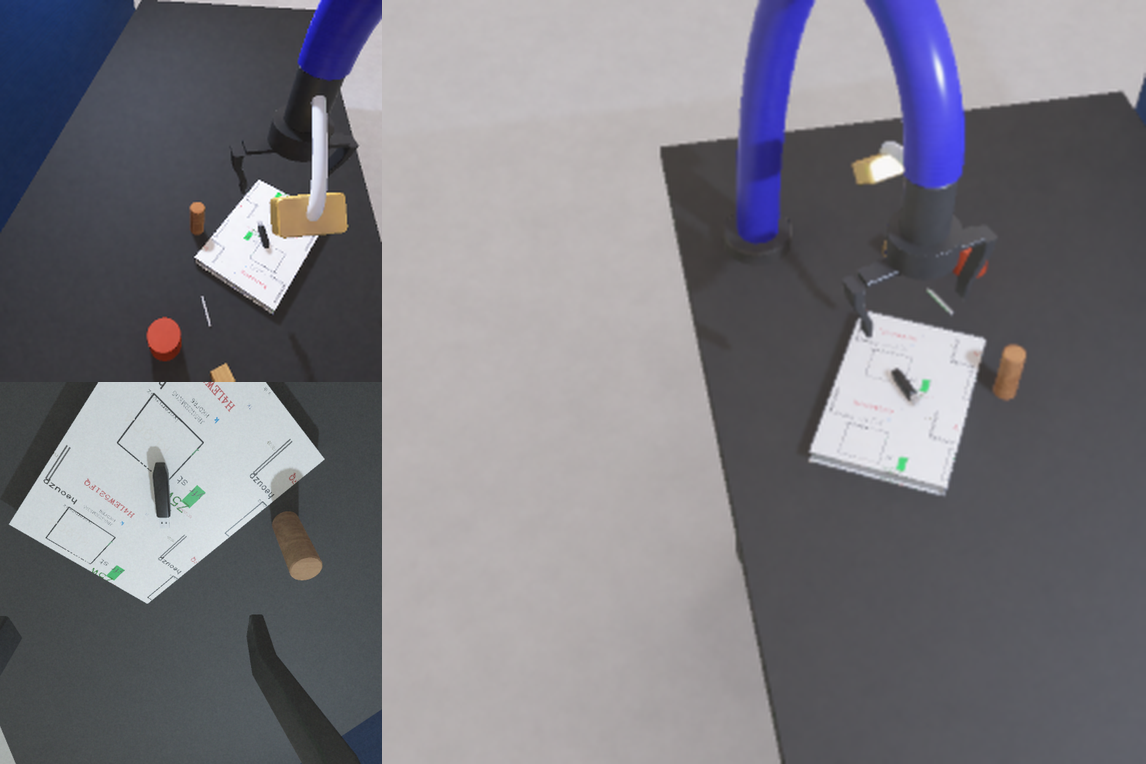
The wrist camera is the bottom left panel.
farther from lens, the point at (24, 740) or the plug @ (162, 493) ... point at (24, 740)
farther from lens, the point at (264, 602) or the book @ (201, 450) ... point at (264, 602)
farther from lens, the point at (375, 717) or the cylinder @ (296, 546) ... point at (375, 717)
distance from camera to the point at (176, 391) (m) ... 0.186
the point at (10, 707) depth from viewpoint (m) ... 0.526
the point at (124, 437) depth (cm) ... 20.5
